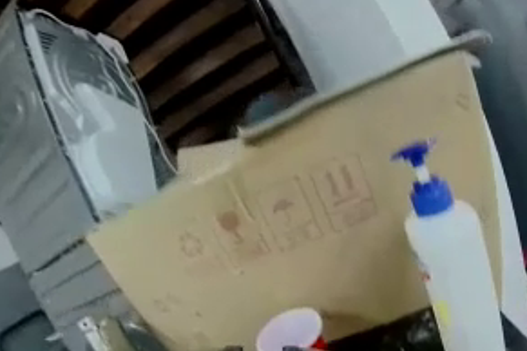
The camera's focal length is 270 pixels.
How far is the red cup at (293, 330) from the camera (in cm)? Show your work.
Actual size ~ 7.5 cm
Opposite edges: (255, 349), (321, 318)
Size in the image = sqrt((321 - 255)**2 + (349 - 318)**2) = 73 px
Distance from the camera = focal length * actual size / size in the image = 270 * 7.5 / 73 = 27.7 cm
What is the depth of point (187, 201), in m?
0.288
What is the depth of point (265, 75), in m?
1.923
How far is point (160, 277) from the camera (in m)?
0.339
